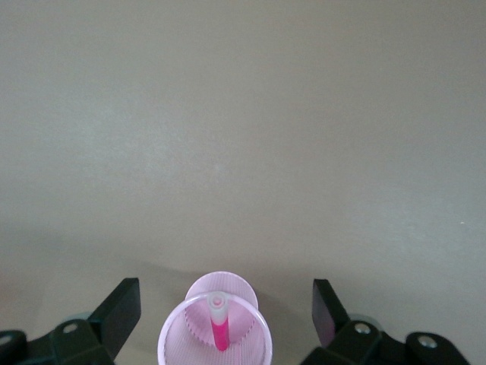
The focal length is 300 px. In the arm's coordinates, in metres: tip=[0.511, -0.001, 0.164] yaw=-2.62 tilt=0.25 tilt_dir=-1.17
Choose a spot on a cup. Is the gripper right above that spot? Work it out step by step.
Cup: pixel (171, 346)
Where the gripper would land: (232, 265)
Gap right in the image ≈ -0.052 m
Gap up in the image ≈ -0.060 m
Image right, in the arm's axes = (cos(yaw), sin(yaw)) = (cos(-2.62), sin(-2.62)) = (-0.867, -0.498)
Image up, in the arm's axes = (-sin(yaw), cos(yaw)) = (0.498, -0.867)
Move = gap right · image right + gap up · image up = -0.052 · (-0.867, -0.498) + (-0.060) · (0.498, -0.867) = (0.015, 0.078) m
Target = tip + move = (0.511, -0.001) + (0.015, 0.078) = (0.526, 0.077) m
Distance to move = √(0.015² + 0.078²) = 0.079 m
Lined up (within 0.02 m)? 0.079 ≥ 0.02, so no
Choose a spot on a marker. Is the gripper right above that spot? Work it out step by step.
Marker: pixel (220, 334)
Where the gripper would land: (232, 265)
Gap right in the image ≈ -0.009 m
Gap up in the image ≈ -0.052 m
Image right, in the arm's axes = (cos(yaw), sin(yaw)) = (cos(-2.62), sin(-2.62)) = (-0.867, -0.498)
Image up, in the arm's axes = (-sin(yaw), cos(yaw)) = (0.498, -0.867)
Move = gap right · image right + gap up · image up = -0.009 · (-0.867, -0.498) + (-0.052) · (0.498, -0.867) = (-0.018, 0.050) m
Target = tip + move = (0.511, -0.001) + (-0.018, 0.050) = (0.493, 0.049) m
Distance to move = √((-0.018)² + 0.050²) = 0.053 m
Lined up (within 0.02 m)? 0.053 ≥ 0.02, so no
